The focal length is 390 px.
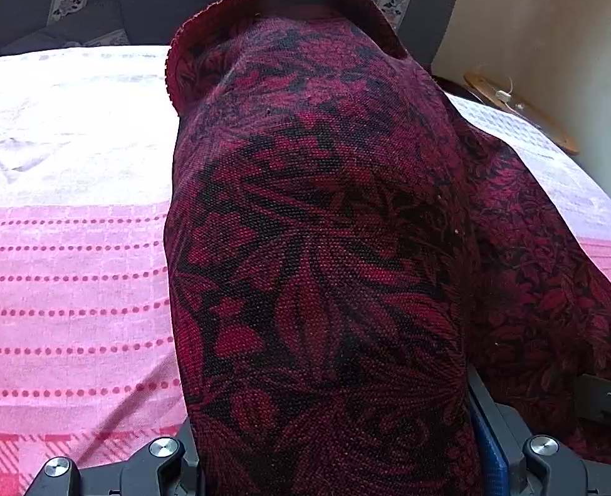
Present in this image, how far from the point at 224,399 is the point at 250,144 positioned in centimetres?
5.5

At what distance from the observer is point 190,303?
0.08 m

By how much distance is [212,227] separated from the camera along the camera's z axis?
0.08 metres

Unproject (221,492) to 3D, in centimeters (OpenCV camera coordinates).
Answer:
(-1.9, 5.1, 6.8)

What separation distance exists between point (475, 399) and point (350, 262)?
0.170 ft

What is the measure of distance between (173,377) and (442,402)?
11.4 centimetres

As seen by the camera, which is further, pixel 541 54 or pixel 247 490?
pixel 541 54

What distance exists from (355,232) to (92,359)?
0.424 ft

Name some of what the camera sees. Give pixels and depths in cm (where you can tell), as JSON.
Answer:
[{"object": "dark red garment", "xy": [324, 284], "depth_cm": 7.4}, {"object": "pink checked bedspread", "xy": [5, 284]}]

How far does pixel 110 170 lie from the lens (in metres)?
0.23

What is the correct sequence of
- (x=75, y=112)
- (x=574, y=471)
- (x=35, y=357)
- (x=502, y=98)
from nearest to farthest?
(x=574, y=471) → (x=35, y=357) → (x=75, y=112) → (x=502, y=98)

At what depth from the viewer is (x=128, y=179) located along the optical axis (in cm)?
22.8

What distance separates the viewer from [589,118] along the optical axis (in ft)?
4.17

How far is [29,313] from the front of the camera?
5.57 inches

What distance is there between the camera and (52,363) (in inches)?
5.18

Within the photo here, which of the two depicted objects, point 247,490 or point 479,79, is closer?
point 247,490

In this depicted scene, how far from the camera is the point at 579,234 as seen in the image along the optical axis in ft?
1.35

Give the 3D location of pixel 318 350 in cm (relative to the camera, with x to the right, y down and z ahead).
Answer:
(0.2, 1.9, 7.1)
